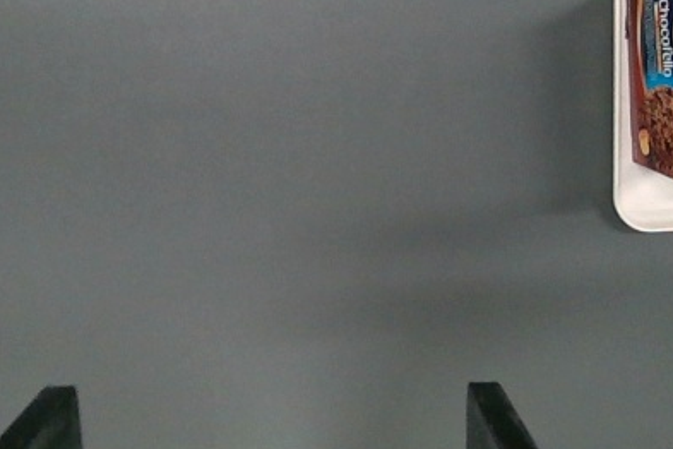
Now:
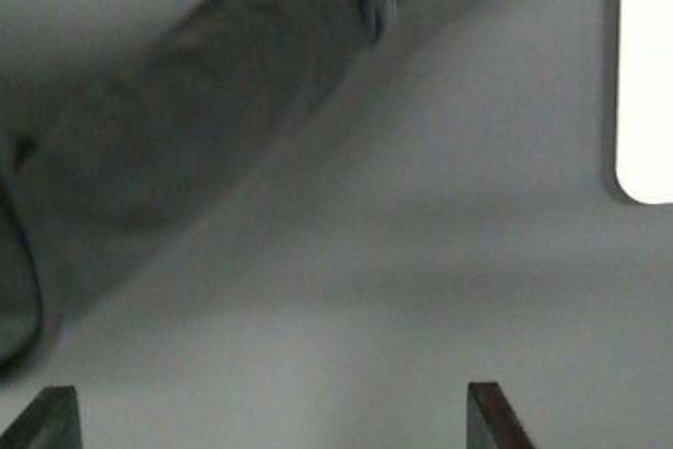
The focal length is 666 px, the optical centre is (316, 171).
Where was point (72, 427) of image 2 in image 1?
on the gripper
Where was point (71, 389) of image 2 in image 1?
on the gripper
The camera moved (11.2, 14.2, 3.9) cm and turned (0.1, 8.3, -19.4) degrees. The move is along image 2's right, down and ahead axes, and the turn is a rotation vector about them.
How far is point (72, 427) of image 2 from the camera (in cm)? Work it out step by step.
Same point in image 1: it moves with the camera, so can't triangulate
Depth by eye: about 13.3 cm
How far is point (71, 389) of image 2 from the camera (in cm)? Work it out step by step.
Same point in image 1: it moves with the camera, so can't triangulate
Depth by eye: about 14.0 cm
